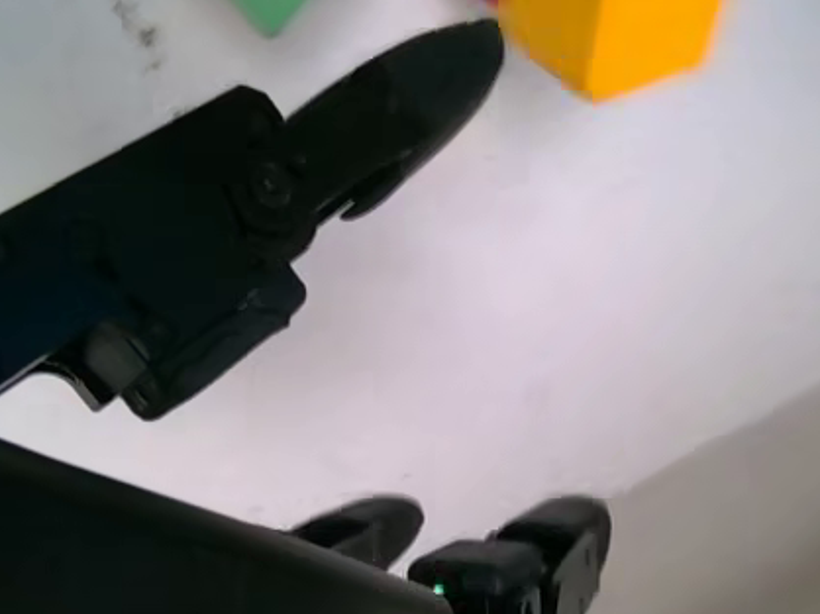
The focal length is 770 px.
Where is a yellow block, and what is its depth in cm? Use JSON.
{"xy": [615, 10], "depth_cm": 20.8}
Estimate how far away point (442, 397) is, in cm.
48.7
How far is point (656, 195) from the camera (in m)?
0.44
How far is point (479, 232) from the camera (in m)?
0.40
